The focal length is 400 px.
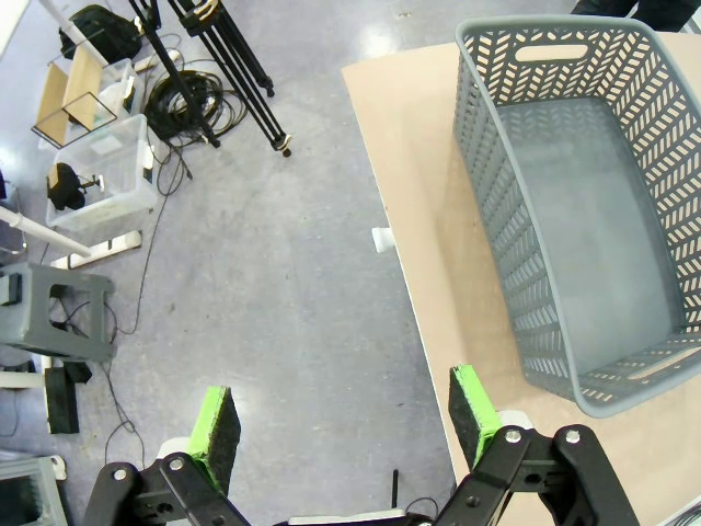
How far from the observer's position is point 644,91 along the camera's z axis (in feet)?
0.967

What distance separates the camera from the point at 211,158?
56.36 inches

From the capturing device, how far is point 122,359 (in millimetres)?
1297

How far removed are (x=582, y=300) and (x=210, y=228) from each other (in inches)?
50.12

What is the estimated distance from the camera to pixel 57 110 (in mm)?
1198

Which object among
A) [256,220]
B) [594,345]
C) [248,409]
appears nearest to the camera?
[594,345]

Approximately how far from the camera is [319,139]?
1386mm

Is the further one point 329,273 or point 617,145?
point 329,273

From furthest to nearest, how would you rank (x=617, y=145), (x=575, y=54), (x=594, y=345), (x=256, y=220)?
(x=256, y=220) → (x=575, y=54) → (x=617, y=145) → (x=594, y=345)

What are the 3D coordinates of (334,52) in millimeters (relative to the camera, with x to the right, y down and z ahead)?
(-65, -892, 1478)

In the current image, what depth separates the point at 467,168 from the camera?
369mm

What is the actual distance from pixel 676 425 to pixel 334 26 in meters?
1.778

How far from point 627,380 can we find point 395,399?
3.229 feet

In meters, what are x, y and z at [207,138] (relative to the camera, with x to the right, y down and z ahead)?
(-0.535, -0.482, 1.368)

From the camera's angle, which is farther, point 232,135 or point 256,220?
point 232,135

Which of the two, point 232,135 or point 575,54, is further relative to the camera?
point 232,135

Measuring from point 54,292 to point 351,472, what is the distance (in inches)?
55.84

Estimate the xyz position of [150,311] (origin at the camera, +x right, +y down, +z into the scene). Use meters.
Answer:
(-0.733, 0.163, 1.323)

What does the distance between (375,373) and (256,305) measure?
44.2 centimetres

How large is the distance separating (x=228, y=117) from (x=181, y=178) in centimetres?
30.7

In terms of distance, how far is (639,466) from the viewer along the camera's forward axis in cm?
28.5

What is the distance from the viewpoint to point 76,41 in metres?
1.276

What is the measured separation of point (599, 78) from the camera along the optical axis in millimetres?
339
